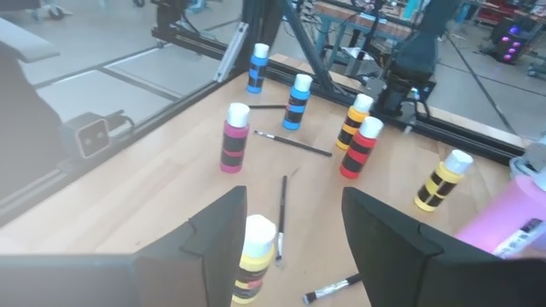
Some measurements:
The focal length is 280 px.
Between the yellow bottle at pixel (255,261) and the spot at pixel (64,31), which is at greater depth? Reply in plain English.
The spot at pixel (64,31) is more distant.
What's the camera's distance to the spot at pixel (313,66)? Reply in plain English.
About 626 mm from the camera.
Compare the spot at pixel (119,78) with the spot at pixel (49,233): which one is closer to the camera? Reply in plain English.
The spot at pixel (49,233), I think.
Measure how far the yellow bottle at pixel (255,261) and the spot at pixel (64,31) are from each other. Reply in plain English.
Roughly 3405 mm.
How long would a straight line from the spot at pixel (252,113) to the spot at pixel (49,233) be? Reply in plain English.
My estimate is 357 mm.
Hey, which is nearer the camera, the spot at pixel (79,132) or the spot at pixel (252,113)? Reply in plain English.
It looks like the spot at pixel (79,132) is nearer.
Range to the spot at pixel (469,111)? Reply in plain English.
I'd estimate 2968 mm.
